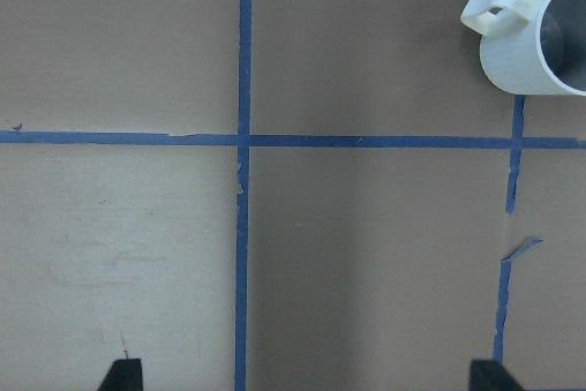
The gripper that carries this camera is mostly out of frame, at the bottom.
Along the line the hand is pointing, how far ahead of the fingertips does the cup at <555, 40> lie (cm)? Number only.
31.4

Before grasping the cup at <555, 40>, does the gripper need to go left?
No.

